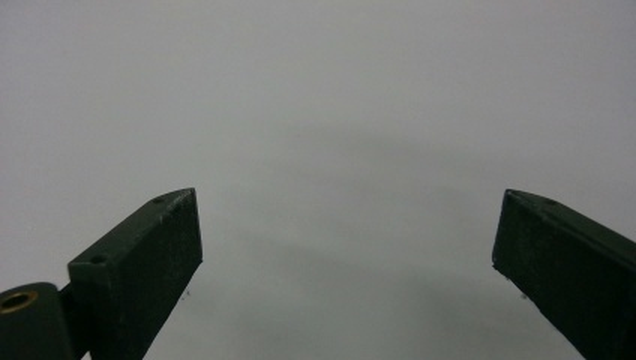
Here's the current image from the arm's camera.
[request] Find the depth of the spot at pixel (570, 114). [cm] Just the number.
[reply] 16.3
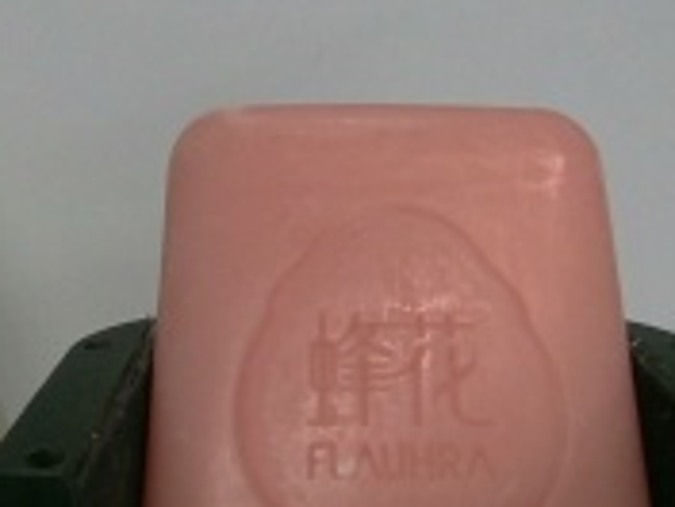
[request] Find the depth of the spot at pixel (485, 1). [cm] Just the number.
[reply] 26.9
